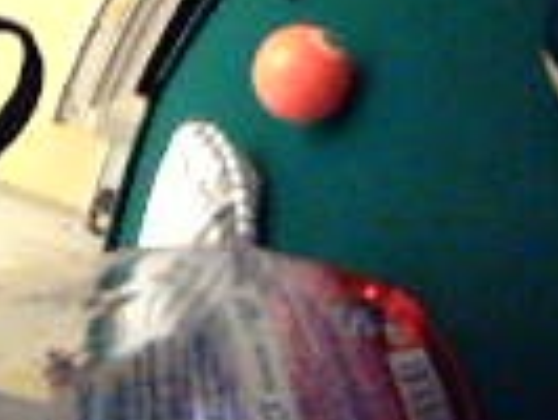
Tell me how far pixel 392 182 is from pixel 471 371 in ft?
0.299

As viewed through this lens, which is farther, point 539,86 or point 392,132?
point 392,132

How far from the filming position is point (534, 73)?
3.90 inches

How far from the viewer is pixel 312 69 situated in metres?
0.162

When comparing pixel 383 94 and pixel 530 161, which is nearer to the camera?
pixel 530 161

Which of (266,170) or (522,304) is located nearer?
(522,304)

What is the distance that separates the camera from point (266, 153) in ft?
0.815

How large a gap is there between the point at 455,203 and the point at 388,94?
7.6cm

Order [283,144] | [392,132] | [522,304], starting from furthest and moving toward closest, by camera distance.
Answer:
1. [283,144]
2. [392,132]
3. [522,304]

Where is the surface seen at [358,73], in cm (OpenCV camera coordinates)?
(5.2, -8.6, 18.8)

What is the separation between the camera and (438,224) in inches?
4.99

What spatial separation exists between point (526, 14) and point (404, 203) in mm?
107

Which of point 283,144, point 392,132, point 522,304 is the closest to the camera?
point 522,304

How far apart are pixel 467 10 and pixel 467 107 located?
0.192 feet

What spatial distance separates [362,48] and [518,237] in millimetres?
153

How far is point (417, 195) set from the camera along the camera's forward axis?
138 millimetres

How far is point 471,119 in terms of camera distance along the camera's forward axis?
122mm

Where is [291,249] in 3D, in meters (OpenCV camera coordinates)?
(0.008, 0.025, 0.197)

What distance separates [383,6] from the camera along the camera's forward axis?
182 mm

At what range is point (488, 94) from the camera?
11.6 cm

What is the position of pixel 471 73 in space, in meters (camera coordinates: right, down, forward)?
(0.091, -0.060, 0.124)

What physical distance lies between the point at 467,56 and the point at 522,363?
13.2cm

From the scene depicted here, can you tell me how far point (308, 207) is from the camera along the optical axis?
0.640ft
